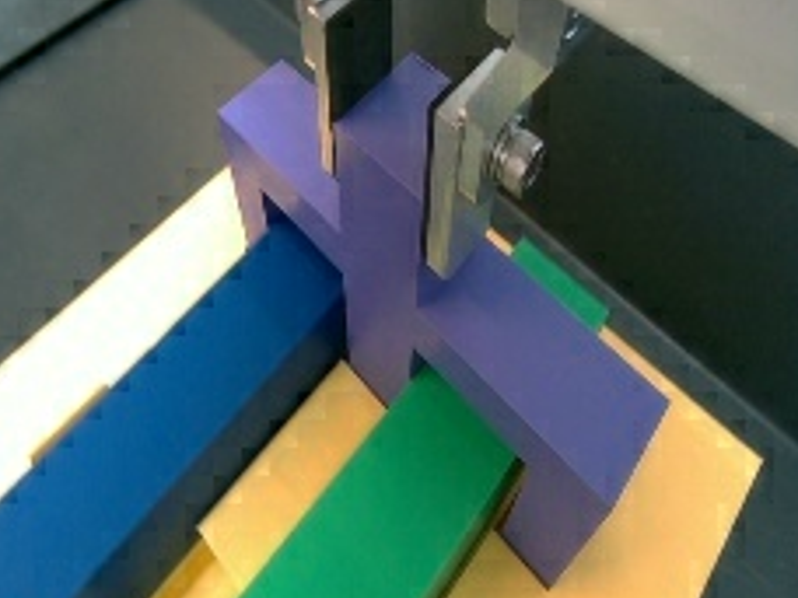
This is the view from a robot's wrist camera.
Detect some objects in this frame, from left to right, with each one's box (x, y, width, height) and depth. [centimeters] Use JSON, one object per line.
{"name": "light wooden board", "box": [200, 364, 185, 227], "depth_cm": 19.0}
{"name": "green block", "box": [511, 238, 98, 94], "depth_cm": 19.5}

